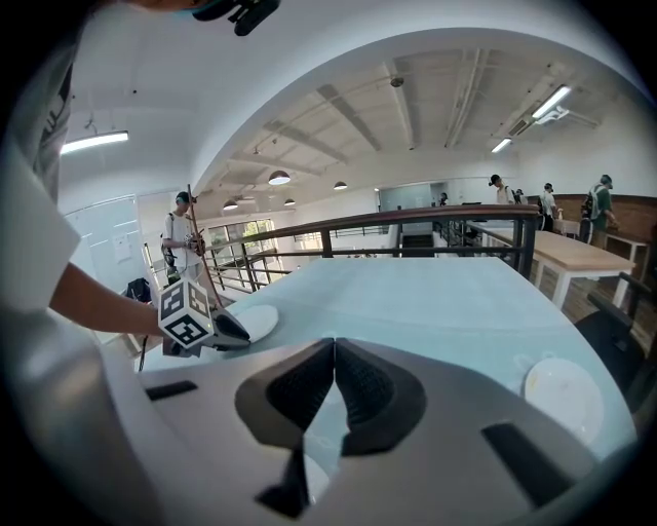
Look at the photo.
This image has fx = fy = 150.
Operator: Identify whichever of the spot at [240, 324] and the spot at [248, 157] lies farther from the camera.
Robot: spot at [248, 157]
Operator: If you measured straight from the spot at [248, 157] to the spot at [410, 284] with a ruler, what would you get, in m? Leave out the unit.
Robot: 5.23
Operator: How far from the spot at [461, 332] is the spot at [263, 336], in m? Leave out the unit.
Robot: 0.44
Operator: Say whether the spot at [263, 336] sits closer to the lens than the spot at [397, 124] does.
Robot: yes
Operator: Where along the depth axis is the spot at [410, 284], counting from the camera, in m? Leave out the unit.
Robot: 0.48
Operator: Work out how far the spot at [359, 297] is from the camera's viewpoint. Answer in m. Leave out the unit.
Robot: 0.46
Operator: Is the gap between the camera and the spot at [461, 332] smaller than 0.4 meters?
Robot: yes
